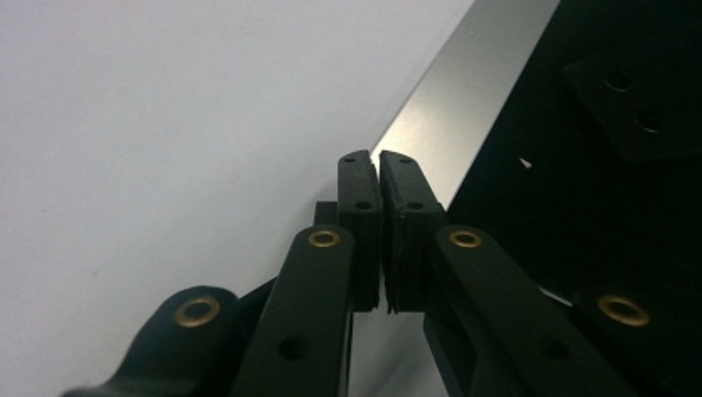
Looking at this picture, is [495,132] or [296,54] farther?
[296,54]

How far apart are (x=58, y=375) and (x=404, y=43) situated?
0.497ft

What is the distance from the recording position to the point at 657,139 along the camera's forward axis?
101 mm

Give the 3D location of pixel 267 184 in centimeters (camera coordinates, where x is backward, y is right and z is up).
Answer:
(-11.7, -2.7, 0.4)

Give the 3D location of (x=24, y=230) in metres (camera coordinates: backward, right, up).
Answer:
(-0.114, -0.103, -0.010)

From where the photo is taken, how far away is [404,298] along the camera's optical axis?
0.260 feet

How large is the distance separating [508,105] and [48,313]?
147 mm

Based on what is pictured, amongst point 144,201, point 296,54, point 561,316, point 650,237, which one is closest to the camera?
point 561,316

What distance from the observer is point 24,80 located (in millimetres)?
144

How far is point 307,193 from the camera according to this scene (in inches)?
4.51

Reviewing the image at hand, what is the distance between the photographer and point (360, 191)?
84 millimetres

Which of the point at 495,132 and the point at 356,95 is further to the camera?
the point at 356,95

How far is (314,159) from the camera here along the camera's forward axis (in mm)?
120

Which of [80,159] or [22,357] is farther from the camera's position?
[80,159]

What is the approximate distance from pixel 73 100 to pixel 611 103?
18.5 cm

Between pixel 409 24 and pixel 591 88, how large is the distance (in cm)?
7.2

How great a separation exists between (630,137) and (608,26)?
0.05 metres

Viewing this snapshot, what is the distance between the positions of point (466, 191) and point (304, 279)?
0.188 feet

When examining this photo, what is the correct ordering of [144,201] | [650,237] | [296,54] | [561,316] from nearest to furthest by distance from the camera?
1. [561,316]
2. [650,237]
3. [144,201]
4. [296,54]

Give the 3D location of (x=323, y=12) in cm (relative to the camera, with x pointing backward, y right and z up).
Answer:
(-15.2, -1.2, 7.8)

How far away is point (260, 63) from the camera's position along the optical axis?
141 mm

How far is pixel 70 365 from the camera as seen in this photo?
95mm

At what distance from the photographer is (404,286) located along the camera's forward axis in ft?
0.26
